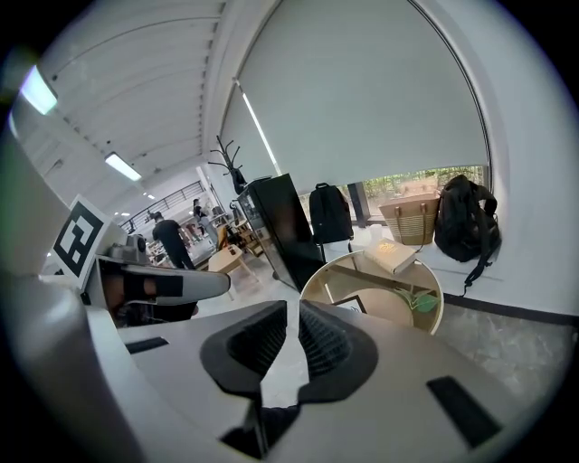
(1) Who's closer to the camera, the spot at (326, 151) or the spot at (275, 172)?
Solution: It looks like the spot at (326, 151) is nearer.
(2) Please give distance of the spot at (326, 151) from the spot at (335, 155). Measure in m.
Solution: That's roughly 0.094 m.
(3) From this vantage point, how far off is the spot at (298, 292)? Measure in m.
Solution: Looks like 1.344 m.
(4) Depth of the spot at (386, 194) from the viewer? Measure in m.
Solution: About 0.995 m from the camera.
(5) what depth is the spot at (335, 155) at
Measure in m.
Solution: The depth is 0.973 m.
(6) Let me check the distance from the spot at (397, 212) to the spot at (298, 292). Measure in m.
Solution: 1.132 m
